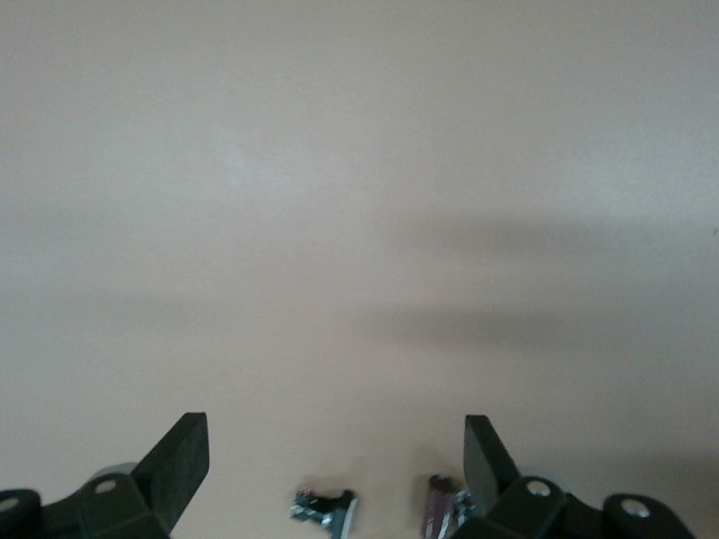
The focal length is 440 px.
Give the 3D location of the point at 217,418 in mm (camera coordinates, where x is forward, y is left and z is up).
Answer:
(458, 154, -152)

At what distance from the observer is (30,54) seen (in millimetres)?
408

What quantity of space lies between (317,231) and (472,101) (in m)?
0.184

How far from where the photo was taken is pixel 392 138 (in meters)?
0.399

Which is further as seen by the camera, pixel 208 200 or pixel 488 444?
pixel 208 200

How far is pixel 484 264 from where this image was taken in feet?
1.353

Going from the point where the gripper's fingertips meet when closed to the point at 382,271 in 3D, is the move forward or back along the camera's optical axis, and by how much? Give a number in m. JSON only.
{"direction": "forward", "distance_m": 0.256}

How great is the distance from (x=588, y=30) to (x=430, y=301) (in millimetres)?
274

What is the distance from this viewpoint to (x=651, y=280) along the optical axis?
404mm

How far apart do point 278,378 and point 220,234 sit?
0.157 metres

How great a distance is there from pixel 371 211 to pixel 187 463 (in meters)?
0.308

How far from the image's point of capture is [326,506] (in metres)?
0.454

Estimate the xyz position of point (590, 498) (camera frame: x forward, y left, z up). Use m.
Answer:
(0.444, -0.234, -0.230)

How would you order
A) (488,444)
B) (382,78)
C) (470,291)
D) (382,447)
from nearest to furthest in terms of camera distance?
(488,444) → (382,78) → (470,291) → (382,447)

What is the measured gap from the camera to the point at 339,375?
17.36 inches

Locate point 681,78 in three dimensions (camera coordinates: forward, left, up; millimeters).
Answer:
(374, -276, 170)

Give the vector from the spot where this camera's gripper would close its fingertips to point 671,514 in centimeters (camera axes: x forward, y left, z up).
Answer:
(-6.8, -7.9, 0.9)

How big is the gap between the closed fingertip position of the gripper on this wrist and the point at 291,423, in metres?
0.311

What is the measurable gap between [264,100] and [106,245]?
216mm

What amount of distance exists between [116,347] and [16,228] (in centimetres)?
15.5

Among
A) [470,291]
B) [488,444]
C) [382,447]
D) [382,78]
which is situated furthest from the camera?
[382,447]

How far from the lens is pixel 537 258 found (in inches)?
16.07

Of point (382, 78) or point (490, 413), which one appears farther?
point (490, 413)

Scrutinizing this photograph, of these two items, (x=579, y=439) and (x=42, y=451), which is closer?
(x=579, y=439)

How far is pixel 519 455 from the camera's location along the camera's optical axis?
0.442 m

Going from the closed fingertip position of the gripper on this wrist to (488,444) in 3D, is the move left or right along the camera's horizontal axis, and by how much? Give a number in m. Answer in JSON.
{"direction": "right", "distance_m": 0.047}

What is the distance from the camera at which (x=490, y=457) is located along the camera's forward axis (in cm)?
12.1
